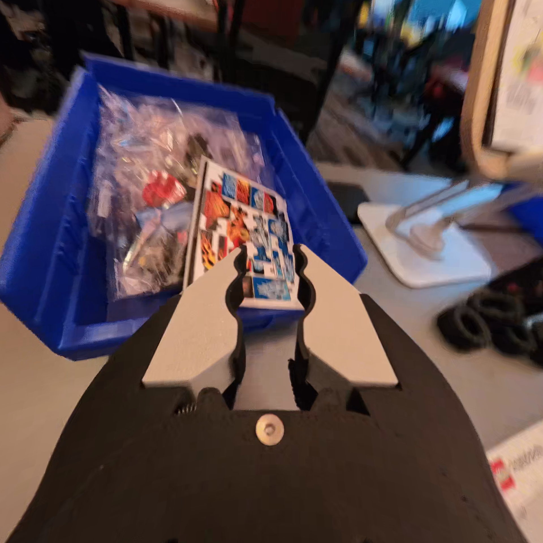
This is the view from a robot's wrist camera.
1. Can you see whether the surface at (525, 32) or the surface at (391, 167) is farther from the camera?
The surface at (391, 167).
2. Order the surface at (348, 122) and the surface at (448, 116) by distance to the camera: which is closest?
The surface at (448, 116).
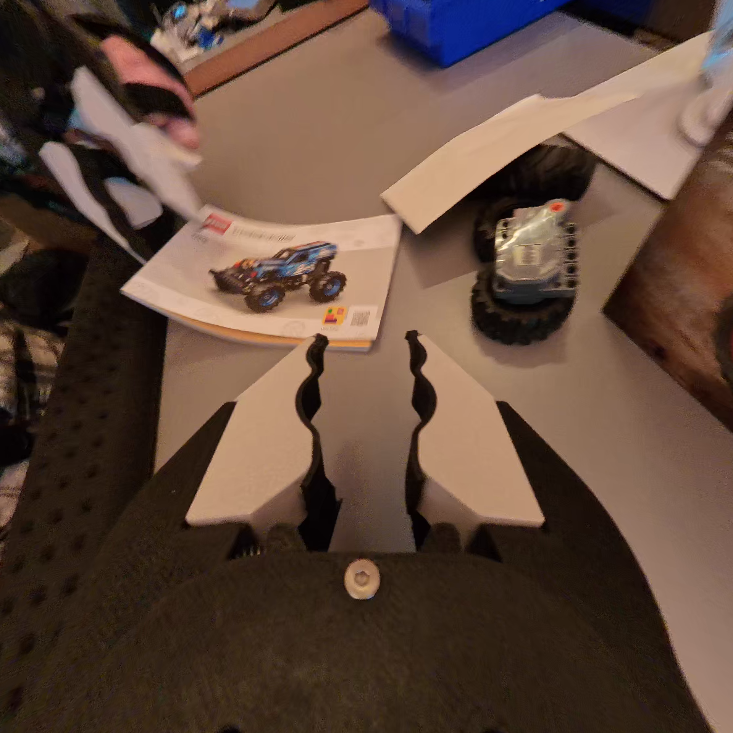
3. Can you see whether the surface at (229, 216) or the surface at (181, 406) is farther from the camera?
The surface at (229, 216).
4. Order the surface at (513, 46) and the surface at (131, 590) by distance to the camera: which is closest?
The surface at (131, 590).
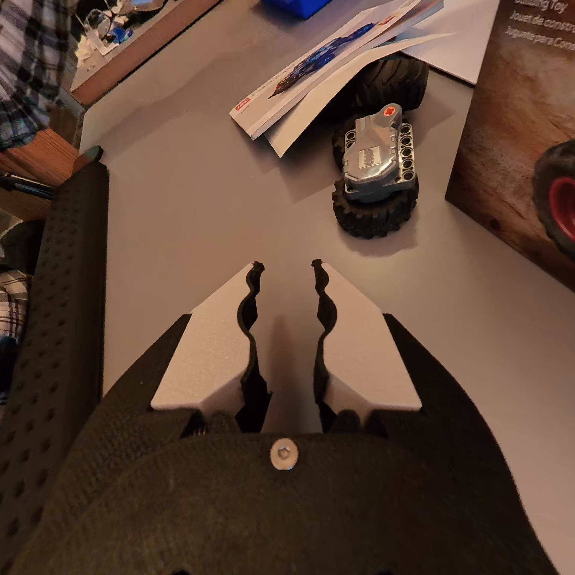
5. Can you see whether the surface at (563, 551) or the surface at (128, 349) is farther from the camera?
The surface at (128, 349).
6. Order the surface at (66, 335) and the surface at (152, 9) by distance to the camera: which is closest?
The surface at (66, 335).
